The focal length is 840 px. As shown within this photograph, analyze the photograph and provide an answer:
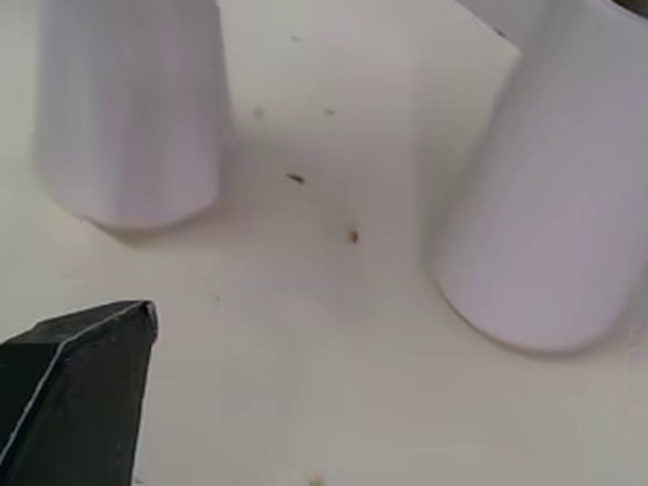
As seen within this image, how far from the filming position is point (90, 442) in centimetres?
8.0

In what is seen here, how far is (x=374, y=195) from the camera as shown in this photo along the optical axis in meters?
0.37

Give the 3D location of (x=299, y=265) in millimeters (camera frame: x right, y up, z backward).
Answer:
(-10, -9, -335)

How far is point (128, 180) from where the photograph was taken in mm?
304

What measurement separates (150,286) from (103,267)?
19 mm

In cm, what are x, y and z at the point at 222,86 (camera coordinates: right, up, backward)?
(-3.7, 5.8, -31.2)

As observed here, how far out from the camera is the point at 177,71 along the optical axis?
0.935ft

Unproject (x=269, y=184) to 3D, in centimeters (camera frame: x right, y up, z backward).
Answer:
(-2.3, 2.5, -36.1)

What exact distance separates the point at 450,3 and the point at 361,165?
160 mm

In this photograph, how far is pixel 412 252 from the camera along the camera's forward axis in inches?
13.80

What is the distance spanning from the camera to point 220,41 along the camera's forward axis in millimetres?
300

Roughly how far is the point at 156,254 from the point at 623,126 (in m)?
0.18

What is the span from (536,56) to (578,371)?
129mm

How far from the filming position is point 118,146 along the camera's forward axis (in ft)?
0.97

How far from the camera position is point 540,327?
306mm

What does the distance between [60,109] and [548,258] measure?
177 mm

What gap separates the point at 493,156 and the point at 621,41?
0.214 feet

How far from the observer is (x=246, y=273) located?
32.7cm
